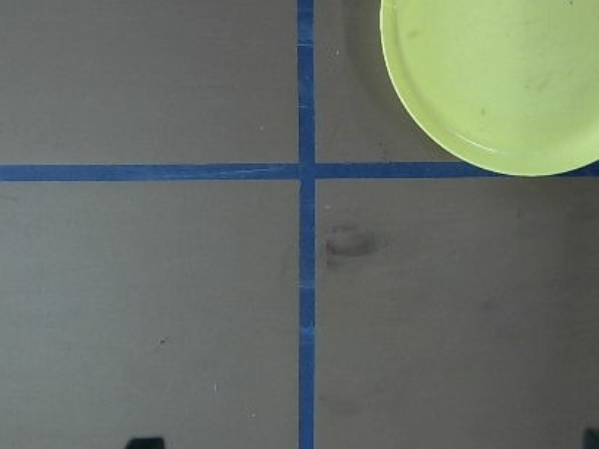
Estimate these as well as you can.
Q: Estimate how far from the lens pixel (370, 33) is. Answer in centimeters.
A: I'd estimate 40.8 centimeters.
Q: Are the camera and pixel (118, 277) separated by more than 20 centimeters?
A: yes
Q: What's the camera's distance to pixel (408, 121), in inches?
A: Roughly 16.5 inches from the viewpoint.
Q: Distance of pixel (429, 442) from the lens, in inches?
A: That's 18.0 inches.
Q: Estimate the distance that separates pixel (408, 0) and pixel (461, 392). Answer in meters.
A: Just about 0.253 meters.
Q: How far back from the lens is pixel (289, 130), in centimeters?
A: 41.9 centimeters, roughly.
